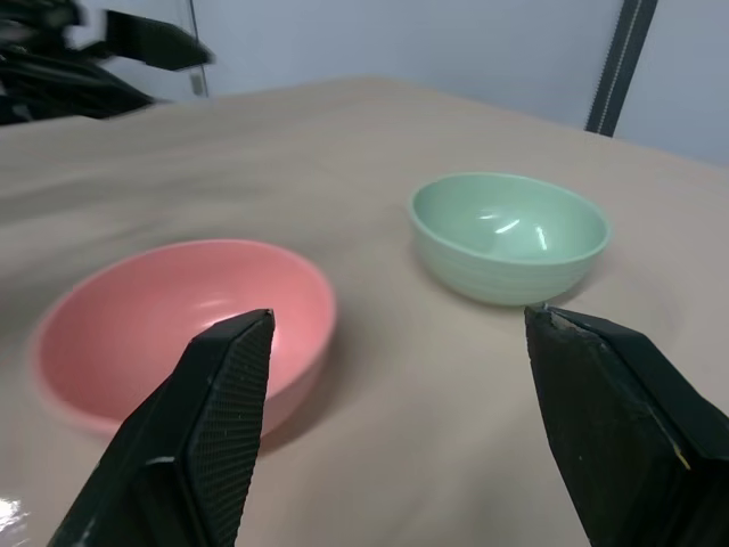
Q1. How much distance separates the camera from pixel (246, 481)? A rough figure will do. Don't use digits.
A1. Eight centimetres

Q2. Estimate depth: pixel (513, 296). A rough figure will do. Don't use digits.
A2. Twenty-eight centimetres

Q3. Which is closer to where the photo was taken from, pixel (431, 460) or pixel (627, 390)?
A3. Pixel (627, 390)

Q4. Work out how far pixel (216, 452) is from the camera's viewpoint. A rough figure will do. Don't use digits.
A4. Seven centimetres

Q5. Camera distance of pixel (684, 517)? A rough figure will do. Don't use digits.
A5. Six centimetres

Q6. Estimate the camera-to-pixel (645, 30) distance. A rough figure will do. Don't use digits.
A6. Eighty centimetres

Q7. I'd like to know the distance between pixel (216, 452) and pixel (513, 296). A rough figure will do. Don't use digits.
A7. Twenty-five centimetres

